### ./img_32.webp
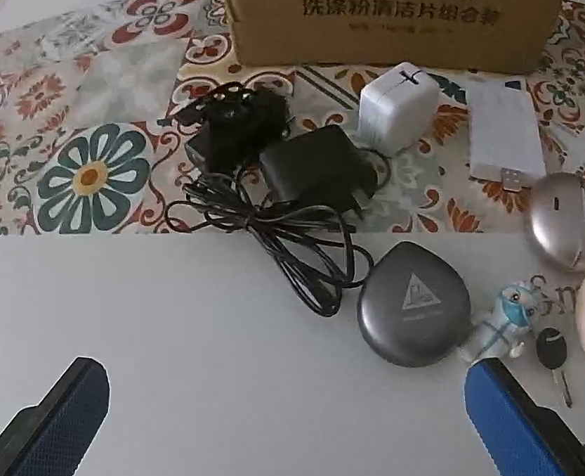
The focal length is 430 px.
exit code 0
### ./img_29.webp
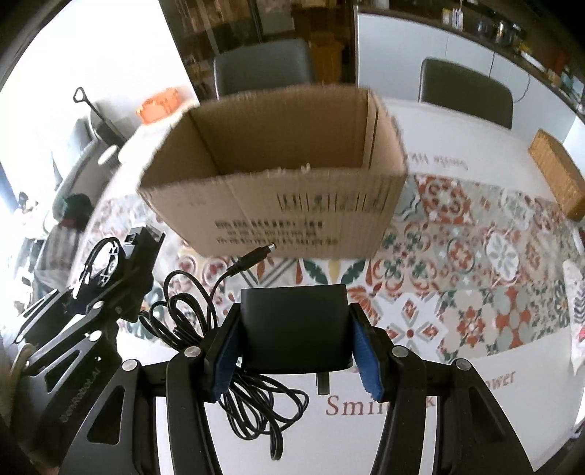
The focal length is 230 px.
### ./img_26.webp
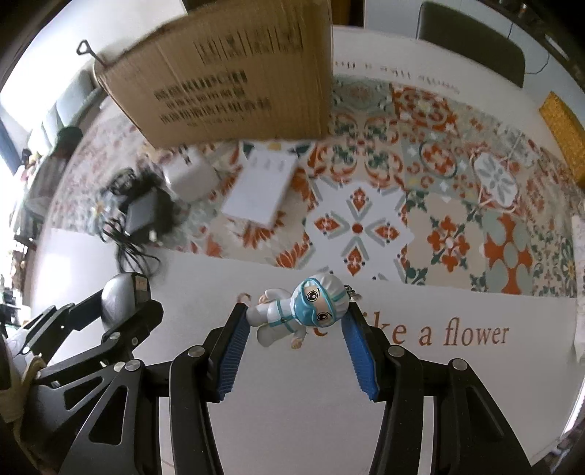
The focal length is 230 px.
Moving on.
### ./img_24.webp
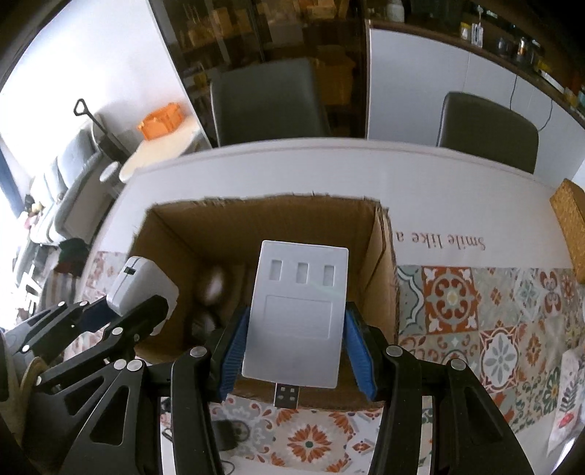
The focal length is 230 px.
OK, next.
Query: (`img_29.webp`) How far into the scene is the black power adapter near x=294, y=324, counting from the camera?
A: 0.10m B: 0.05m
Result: A
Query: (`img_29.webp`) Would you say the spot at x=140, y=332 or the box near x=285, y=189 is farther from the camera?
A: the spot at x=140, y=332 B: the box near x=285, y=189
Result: A
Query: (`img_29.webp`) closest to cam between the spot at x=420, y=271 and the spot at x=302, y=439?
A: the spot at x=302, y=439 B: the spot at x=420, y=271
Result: A
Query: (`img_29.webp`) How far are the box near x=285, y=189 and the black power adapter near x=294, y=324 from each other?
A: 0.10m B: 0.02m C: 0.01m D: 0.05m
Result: A
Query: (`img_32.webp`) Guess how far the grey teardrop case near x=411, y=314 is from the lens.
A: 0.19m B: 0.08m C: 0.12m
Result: A
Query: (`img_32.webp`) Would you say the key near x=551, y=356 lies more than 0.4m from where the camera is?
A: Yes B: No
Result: B
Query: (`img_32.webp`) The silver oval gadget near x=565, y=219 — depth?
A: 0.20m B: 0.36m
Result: A
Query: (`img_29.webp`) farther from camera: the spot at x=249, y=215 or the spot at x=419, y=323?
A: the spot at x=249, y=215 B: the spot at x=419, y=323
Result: B
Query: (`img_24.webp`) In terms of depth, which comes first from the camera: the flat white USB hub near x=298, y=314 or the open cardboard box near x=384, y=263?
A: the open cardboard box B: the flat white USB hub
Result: B
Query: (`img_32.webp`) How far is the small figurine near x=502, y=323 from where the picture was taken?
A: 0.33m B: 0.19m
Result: B
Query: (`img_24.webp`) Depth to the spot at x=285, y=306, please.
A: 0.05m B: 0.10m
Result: B
